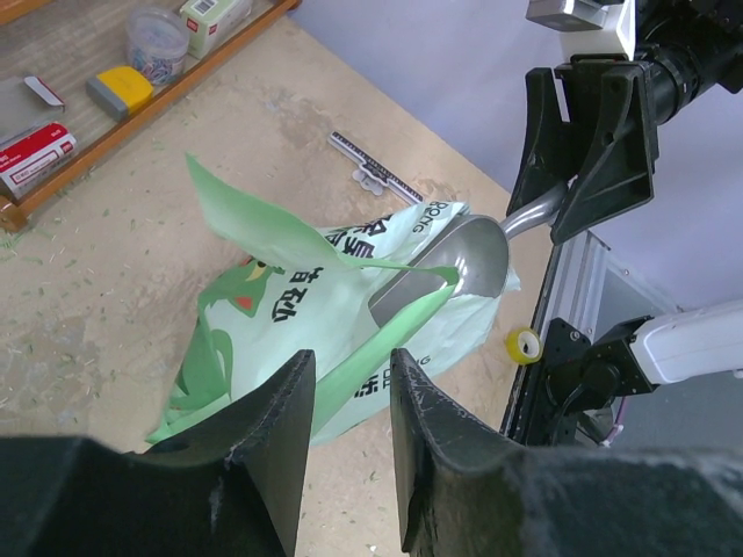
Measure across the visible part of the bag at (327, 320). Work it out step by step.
Physical span ≈ 20.3 cm
Edges: (198, 303), (483, 342)
Apparent span = √((483 - 198)² + (342 - 303)²) = 288 px
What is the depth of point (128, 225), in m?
0.435
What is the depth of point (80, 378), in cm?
37.4
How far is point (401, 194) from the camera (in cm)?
60.1
